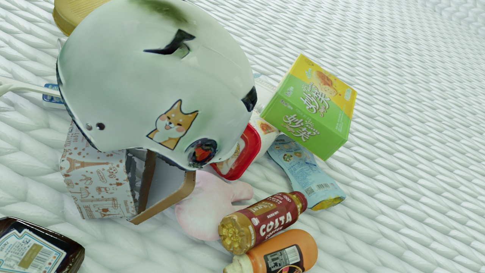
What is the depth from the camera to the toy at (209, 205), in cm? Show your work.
Opposite edges: (237, 180), (199, 239)
Actual size parallel to the image plane ≈ 11.3 cm
Size in the image = √((237 - 199)² + (239 - 180)²) = 70 px
Focal length ≈ 350 px
Depth = focal length × actual size / size in the image = 350 × 11.3 / 70 = 56.5 cm
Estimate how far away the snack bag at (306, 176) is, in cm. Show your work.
Opposite edges: (276, 138), (332, 206)
Actual size parallel to the image plane ≈ 18.0 cm
Size in the image = √((332 - 276)² + (206 - 138)²) = 88 px
Depth = focal length × actual size / size in the image = 350 × 18.0 / 88 = 71.6 cm
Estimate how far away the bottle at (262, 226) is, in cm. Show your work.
Opposite edges: (221, 243), (303, 194)
Actual size parallel to the image plane ≈ 15.0 cm
Size in the image = √((303 - 221)² + (243 - 194)²) = 96 px
Depth = focal length × actual size / size in the image = 350 × 15.0 / 96 = 54.7 cm
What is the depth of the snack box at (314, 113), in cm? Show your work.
Opposite edges: (274, 90), (347, 140)
Actual size parallel to the image plane ≈ 18.1 cm
Size in the image = √((347 - 274)² + (140 - 90)²) = 88 px
Depth = focal length × actual size / size in the image = 350 × 18.1 / 88 = 72.0 cm
